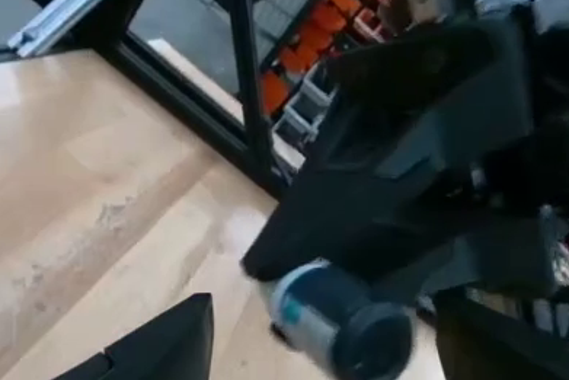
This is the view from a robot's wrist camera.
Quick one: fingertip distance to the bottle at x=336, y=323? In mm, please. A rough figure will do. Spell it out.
twenty-five millimetres
